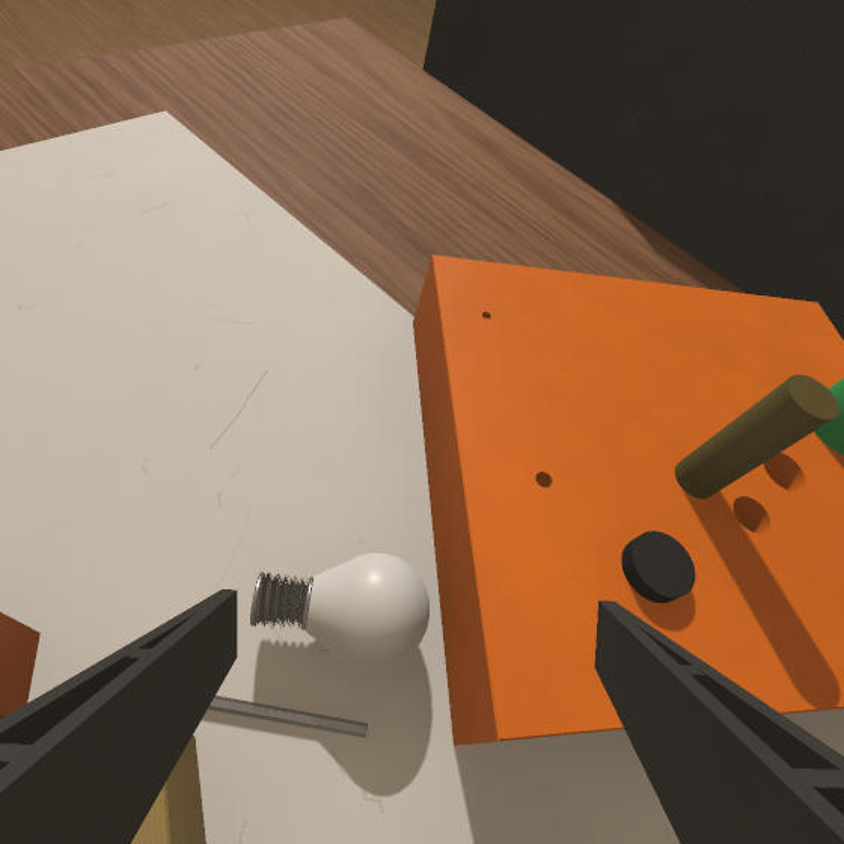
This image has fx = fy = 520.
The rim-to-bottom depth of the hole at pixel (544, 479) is 0.2 inches.
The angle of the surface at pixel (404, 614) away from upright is 61 deg.
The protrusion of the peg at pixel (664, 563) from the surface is 0.3 inches.
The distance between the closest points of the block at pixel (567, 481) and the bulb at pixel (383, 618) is 0.4 inches.
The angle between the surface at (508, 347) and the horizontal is 0 deg.
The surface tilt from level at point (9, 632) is 90 deg.
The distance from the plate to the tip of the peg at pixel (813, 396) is 2.1 inches.
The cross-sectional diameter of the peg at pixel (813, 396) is 0.6 inches.
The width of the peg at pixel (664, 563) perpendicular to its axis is 0.8 inches.
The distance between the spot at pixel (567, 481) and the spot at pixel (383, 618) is 3.1 inches.
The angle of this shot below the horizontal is 55 deg.
